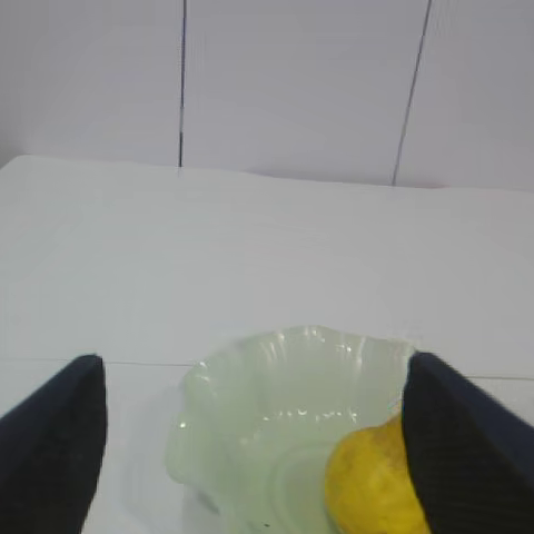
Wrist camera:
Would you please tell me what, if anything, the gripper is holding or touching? The right finger overlaps a rounded yellow object and seems to be touching it, but the object isn't clasped between both fingers.
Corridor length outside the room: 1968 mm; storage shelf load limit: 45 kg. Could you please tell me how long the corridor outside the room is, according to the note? According to the note, the corridor outside the room is 1968 mm long.
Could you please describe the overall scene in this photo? A pale green dish with a wavy, scalloped rim sits on a white surface, with a rounded yellow object in or over it. Two dark gripper fingers reach in from the lower left and lower right, and a white panelled wall stands behind the surface.
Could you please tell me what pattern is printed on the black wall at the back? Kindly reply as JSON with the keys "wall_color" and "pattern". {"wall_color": "white, not black", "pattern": "no printed pattern; plain panels with dark vertical seams"}
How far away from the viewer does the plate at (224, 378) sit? 361 millimetres.
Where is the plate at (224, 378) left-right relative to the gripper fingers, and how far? Left: 17 millimetres.
